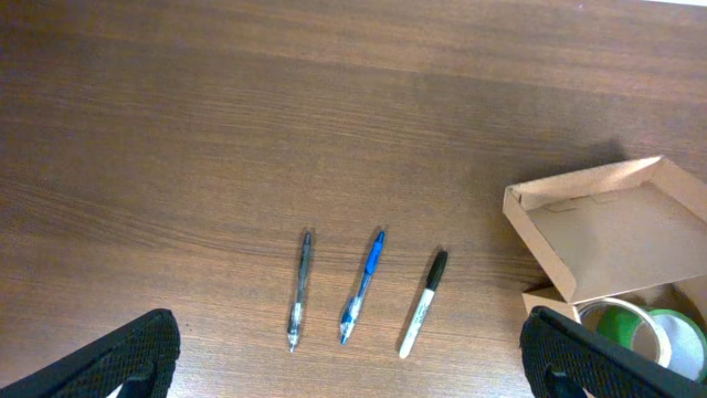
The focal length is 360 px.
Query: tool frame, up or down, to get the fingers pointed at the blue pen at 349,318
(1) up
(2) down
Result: (2)
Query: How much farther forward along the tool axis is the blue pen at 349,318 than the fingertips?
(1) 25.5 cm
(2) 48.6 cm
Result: (1)
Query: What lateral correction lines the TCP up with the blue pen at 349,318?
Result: left: 0.6 cm
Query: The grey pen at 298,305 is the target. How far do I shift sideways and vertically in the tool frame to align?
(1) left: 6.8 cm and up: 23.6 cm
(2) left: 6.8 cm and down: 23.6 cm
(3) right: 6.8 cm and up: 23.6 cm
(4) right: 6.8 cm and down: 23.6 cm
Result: (2)
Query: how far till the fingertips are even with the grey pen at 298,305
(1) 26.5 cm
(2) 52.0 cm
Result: (1)
